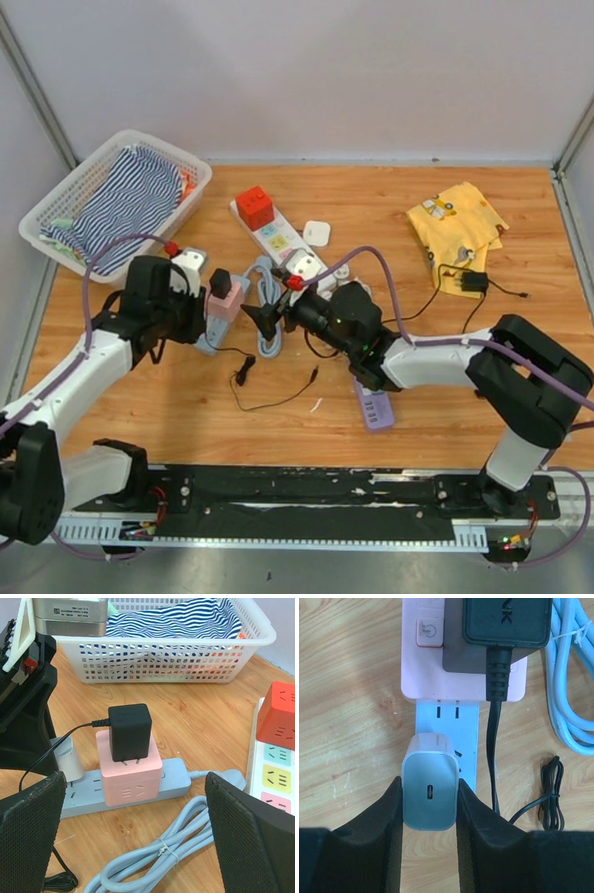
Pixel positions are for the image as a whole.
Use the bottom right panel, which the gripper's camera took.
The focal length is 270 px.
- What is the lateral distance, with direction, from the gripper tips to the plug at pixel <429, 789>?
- Left: 0.1 centimeters.
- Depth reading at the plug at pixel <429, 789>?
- Approx. 12.8 centimeters.
